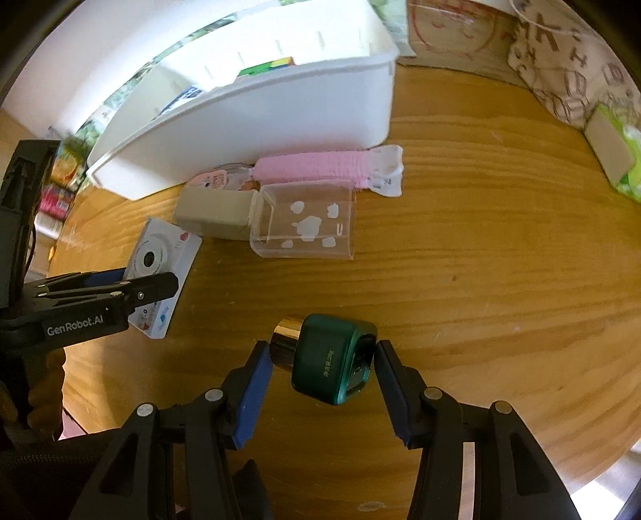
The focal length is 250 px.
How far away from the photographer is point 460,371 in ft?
0.408

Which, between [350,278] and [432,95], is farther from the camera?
[432,95]

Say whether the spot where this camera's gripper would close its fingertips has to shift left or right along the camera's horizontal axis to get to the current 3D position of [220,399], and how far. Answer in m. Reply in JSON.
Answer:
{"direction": "left", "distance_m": 0.035}

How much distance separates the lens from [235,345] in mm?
155

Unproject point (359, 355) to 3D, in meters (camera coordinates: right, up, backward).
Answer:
(0.015, -0.030, -0.099)

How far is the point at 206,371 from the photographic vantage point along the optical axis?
0.155 meters

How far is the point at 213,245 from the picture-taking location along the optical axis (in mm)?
175

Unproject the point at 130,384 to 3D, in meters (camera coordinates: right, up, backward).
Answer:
(-0.187, -0.098, -0.168)

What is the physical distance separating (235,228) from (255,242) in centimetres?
1.6

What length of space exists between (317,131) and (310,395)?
15.7 cm

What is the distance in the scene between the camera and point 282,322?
11.2 cm

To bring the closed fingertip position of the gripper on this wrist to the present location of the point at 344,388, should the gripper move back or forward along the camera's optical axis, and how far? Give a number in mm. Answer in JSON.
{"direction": "back", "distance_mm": 38}

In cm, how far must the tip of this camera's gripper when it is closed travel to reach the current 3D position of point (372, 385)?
3.5

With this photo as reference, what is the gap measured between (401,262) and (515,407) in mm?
127

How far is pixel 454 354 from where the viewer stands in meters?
0.127

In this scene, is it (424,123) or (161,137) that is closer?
(161,137)

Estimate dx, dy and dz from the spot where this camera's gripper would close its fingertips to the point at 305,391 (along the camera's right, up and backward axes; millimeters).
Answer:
(-9, -8, 34)

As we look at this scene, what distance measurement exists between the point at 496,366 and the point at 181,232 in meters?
0.233

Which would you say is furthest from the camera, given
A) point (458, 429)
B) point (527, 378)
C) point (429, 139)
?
point (429, 139)

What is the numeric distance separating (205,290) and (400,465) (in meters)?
0.180

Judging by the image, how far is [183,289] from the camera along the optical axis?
0.173 m

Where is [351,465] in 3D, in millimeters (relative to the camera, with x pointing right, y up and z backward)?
(17, -115, -124)

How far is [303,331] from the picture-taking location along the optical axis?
0.328ft

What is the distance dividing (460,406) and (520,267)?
0.380 ft

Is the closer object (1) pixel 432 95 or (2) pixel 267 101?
(2) pixel 267 101

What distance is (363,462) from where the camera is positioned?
12.3cm

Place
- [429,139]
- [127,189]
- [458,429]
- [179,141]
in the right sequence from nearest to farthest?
[458,429] → [179,141] → [429,139] → [127,189]
